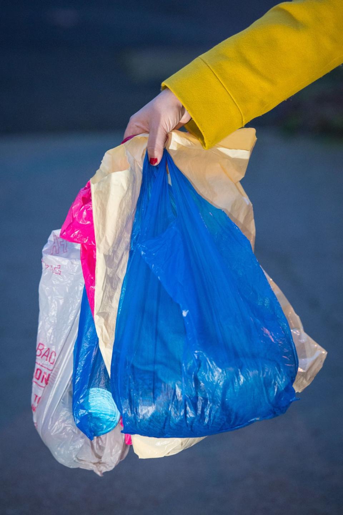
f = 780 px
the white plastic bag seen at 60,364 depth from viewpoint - 131.4 cm.
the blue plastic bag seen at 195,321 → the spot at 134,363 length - 11.0 cm.
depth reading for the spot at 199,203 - 126.4 cm.
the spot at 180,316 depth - 118.4 cm.
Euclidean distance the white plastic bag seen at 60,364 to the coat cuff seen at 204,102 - 50.3 cm.
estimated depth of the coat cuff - 113.4 cm.
